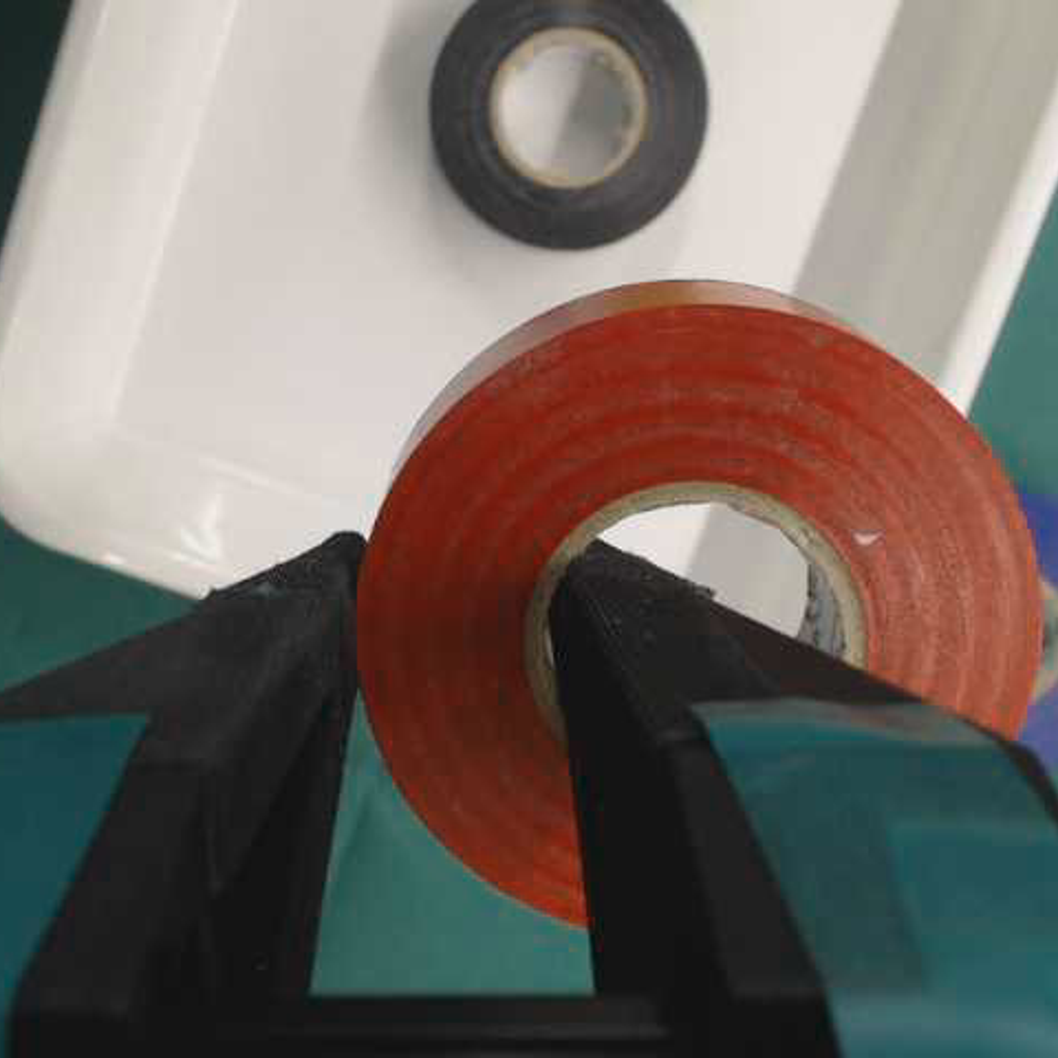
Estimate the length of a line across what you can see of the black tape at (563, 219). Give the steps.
Physical size ≈ 6.6 cm
Edges: (433, 124), (704, 124)
Size in pixels = 704 - 433 = 271 px
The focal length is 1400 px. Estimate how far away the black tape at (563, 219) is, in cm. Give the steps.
Depth = focal length * physical size / size in pixels = 1400 * 6.6 / 271 = 34.1 cm
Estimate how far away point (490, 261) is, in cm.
36.6
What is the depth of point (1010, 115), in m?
0.33
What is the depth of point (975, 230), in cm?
33.2
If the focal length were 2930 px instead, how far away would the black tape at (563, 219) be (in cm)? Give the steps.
Depth = focal length * physical size / size in pixels = 2930 * 6.6 / 271 = 71.4 cm
